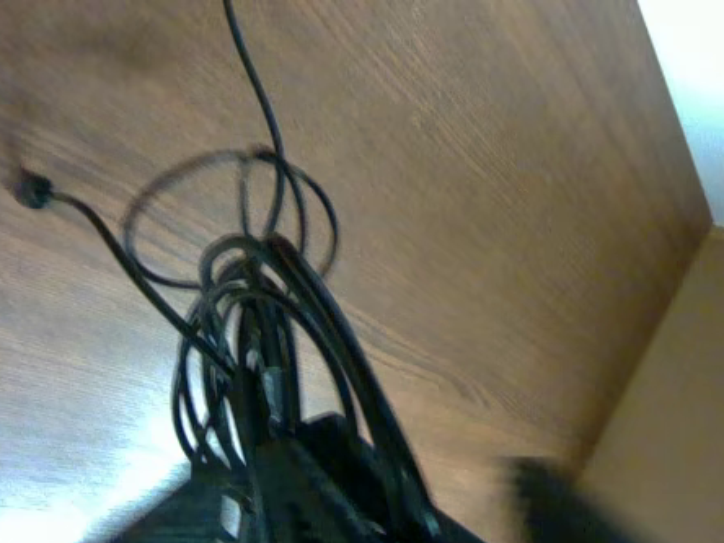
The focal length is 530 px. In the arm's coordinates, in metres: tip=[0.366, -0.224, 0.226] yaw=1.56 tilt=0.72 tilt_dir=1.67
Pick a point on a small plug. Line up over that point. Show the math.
Small plug: at (33, 186)
Going straight down, the gripper lands at: (71, 223)
Gap right in the image ≈ -0.013 m
Gap up in the image ≈ 0.020 m
Image right, in the arm's axes = (cos(yaw), sin(yaw)) = (cos(1.56), sin(1.56)) = (0.011, 1.000)
Image up, in the arm's axes = (-sin(yaw), cos(yaw)) = (-1.000, 0.011)
Move = gap right * image right + gap up * image up = -0.013 * (0.011, 1.000) + 0.020 * (-1.000, 0.011) = (-0.020, -0.013) m
Target = tip + move = (0.366, -0.224) + (-0.020, -0.013) = (0.346, -0.237) m
Distance to move = sqrt((-0.020)^2 + (-0.013)^2) = 0.024 m
Lined up before the move (within 0.02 m)? 0.024 >= 0.02, so no
